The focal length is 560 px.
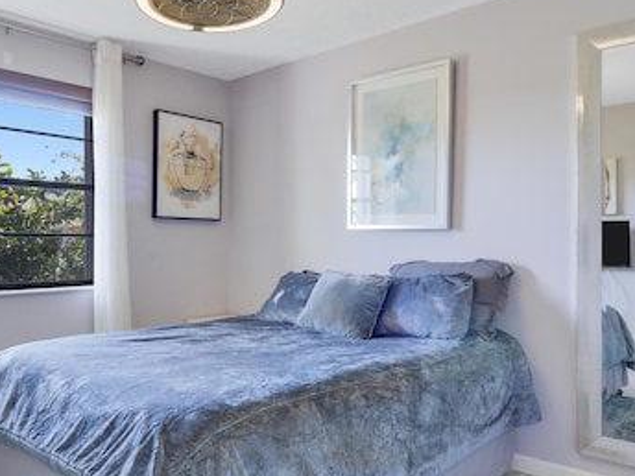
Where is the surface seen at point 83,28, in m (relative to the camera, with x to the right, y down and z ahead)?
(-1.44, -1.28, 3.29)

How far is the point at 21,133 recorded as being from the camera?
3.25m

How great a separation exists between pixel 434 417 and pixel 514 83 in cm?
183

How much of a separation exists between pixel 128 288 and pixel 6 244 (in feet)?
2.59

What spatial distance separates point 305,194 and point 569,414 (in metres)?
2.07

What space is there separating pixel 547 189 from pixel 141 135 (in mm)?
2576

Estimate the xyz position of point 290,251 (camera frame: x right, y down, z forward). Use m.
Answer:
(-0.21, 0.10, 4.03)

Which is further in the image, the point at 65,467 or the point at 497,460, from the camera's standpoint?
the point at 497,460

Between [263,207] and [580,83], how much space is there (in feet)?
7.25

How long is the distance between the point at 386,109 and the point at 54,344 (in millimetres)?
2344

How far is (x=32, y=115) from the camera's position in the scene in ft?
10.8

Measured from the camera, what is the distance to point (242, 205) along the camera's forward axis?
14.3 ft

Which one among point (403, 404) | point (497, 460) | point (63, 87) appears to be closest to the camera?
point (403, 404)

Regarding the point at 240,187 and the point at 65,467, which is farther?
the point at 240,187

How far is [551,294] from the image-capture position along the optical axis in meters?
2.93

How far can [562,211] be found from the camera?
2.91 metres

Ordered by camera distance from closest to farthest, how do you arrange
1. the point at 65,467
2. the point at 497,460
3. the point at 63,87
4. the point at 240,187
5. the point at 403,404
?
the point at 65,467, the point at 403,404, the point at 497,460, the point at 63,87, the point at 240,187

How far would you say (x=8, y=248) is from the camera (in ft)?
10.4

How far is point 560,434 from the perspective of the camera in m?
2.90

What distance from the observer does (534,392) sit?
2.94 meters

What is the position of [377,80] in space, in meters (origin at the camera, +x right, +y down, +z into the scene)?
(0.35, -0.98, 3.55)

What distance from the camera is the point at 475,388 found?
2518 mm

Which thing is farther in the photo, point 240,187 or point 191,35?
point 240,187
